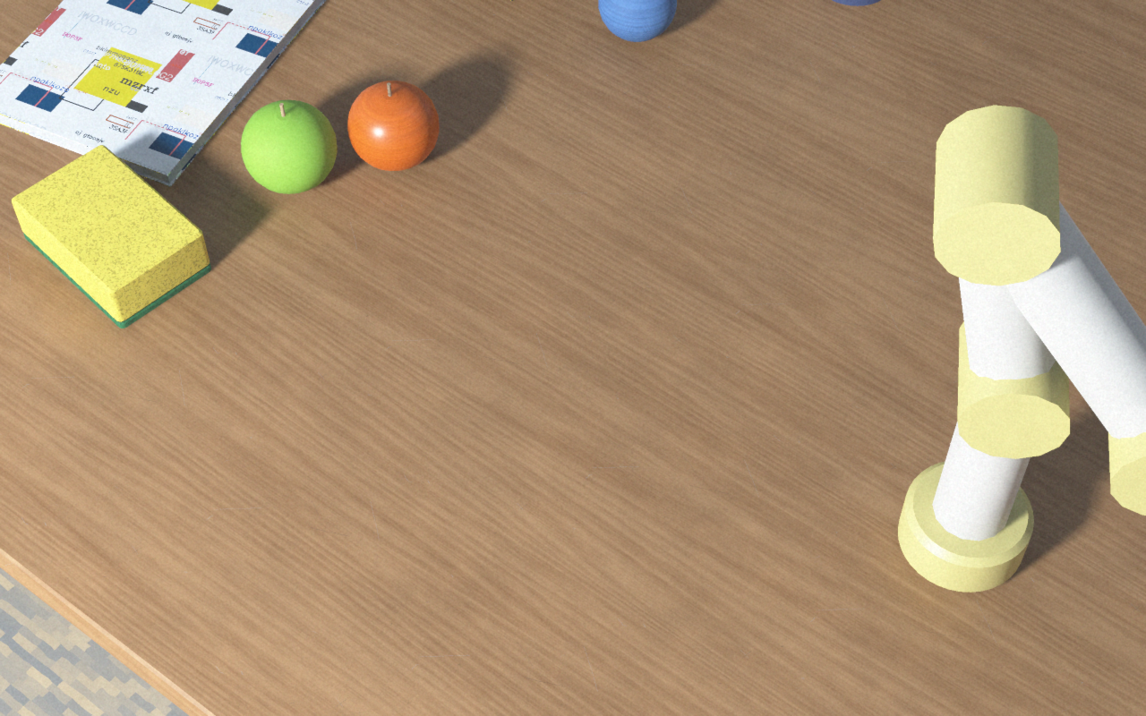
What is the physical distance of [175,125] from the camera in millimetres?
1209

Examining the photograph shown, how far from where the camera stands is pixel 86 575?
1005 millimetres

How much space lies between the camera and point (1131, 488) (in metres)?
0.849

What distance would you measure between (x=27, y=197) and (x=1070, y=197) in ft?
2.270

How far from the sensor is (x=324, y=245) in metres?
1.158

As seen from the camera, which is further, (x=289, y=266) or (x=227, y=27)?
(x=227, y=27)

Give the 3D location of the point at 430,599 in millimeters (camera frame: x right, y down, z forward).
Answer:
(-81, 137, 995)

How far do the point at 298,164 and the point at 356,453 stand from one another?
0.692ft

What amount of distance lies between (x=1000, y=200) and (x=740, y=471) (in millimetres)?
335

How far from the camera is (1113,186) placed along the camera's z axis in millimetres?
1190

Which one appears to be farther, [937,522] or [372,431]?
[372,431]

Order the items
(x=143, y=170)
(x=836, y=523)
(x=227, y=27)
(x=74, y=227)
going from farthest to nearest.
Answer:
(x=227, y=27) > (x=143, y=170) > (x=74, y=227) > (x=836, y=523)

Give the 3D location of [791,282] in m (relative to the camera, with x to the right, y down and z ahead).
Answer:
(0.142, -0.049, 1.138)

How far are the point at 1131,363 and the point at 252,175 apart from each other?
60.5 cm

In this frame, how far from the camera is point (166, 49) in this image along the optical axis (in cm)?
125.6

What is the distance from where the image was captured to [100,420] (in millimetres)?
1071

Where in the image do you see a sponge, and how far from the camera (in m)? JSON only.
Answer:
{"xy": [112, 235], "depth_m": 1.112}

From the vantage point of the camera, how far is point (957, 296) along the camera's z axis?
1131mm
